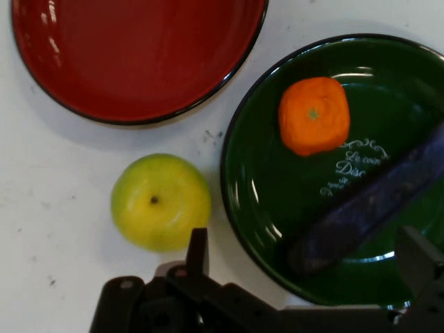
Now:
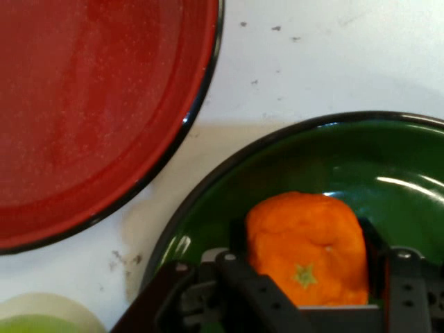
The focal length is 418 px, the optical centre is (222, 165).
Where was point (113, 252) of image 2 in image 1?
[205, 131]
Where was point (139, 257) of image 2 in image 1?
[221, 132]
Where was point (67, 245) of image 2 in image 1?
[179, 129]
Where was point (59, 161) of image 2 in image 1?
[174, 78]
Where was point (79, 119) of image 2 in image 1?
[185, 54]
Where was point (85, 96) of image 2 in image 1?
[188, 41]
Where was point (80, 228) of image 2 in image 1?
[191, 107]
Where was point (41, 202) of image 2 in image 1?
[166, 100]
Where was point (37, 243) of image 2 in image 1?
[168, 115]
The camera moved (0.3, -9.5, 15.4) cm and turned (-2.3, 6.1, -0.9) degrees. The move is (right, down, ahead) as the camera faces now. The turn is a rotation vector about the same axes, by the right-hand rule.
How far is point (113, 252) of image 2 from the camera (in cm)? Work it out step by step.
In image 1: (205, 131)
Lens distortion: small
Corrected for the turn = (205, 131) rotated by (2.3, -6.1, 0.9) degrees = (161, 113)
Shift in y = 113 − 252 = -139 px
Pixels from centre = 113 − 165 = -52 px
Depth = (focal length × move down − pixels from centre × move ahead) ÷ shift = (418 × (-9.5) − (-52) × 15.4) ÷ (-139) = (-3971 − (-800.8)) ÷ (-139) = -3170.2 ÷ (-139) = 22.8 cm
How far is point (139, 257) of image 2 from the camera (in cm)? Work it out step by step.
In image 1: (221, 132)
Lens distortion: small
Corrected for the turn = (221, 132) rotated by (2.3, -6.1, 0.9) degrees = (177, 114)
Shift in y = 114 − 257 = -143 px
Pixels from centre = 114 − 165 = -51 px
Depth = (focal length × move down − pixels from centre × move ahead) ÷ shift = (418 × (-9.5) − (-51) × 15.4) ÷ (-143) = (-3971 − (-785.4)) ÷ (-143) = -3185.6 ÷ (-143) = 22.3 cm
